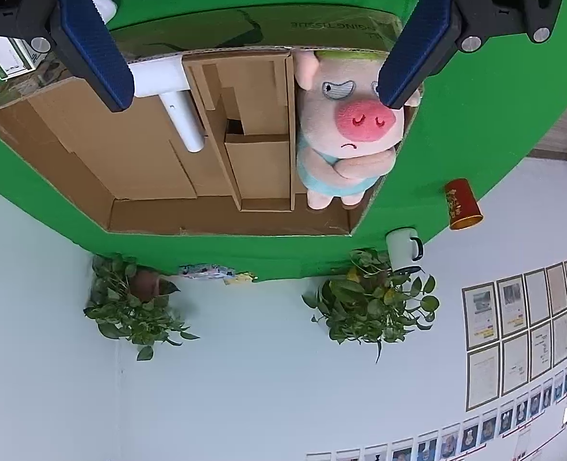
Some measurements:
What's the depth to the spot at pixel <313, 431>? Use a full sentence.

Looking through the camera, the spot at pixel <313, 431> is about 107.2 cm away.

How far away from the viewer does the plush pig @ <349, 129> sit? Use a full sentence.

The plush pig @ <349, 129> is at a depth of 20.0 cm.

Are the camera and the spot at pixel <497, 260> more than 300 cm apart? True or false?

False

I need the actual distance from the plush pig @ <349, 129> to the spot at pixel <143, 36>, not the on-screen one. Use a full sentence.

Taking depth into account, the plush pig @ <349, 129> and the spot at pixel <143, 36> are 18.0 cm apart.

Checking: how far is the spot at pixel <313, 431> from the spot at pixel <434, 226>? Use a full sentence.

As the crow flies, the spot at pixel <313, 431> to the spot at pixel <434, 226> is 98.0 cm.

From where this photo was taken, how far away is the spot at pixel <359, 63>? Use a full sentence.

The estimated depth of the spot at pixel <359, 63> from the camera is 18.6 cm.

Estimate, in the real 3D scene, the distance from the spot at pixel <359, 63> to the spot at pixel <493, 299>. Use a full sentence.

Taking depth into account, the spot at pixel <359, 63> and the spot at pixel <493, 299> are 162.3 cm apart.

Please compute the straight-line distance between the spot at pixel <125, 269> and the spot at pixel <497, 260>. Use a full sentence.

The 3D distance between the spot at pixel <125, 269> and the spot at pixel <497, 260> comes to 182.2 cm.

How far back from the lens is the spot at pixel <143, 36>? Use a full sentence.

The picture puts the spot at pixel <143, 36> at a depth of 18.0 cm.

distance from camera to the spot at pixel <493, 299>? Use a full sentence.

The spot at pixel <493, 299> is at a depth of 127.7 cm.

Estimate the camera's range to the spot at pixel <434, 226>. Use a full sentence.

In camera coordinates, the spot at pixel <434, 226> has a depth of 75.6 cm.

